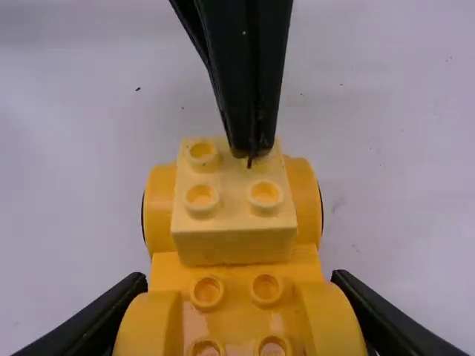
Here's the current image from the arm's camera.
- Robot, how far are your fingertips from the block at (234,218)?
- 3.1 centimeters
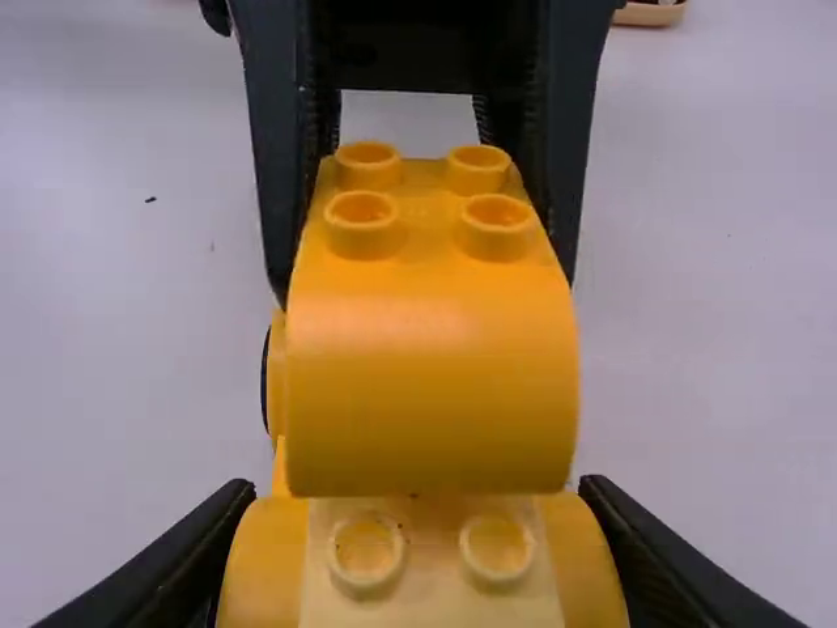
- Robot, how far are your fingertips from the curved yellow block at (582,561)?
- 3.2 centimeters
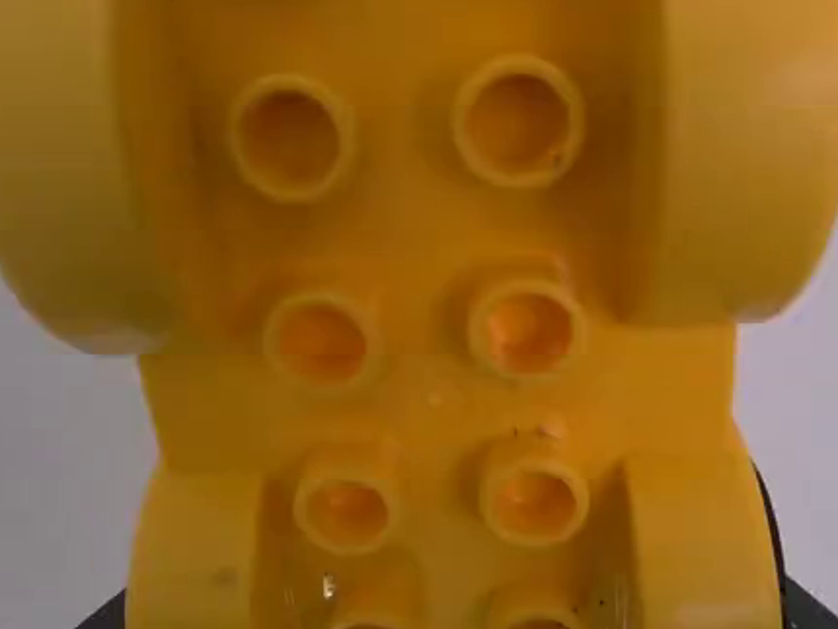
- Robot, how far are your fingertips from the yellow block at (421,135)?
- 5.8 centimeters
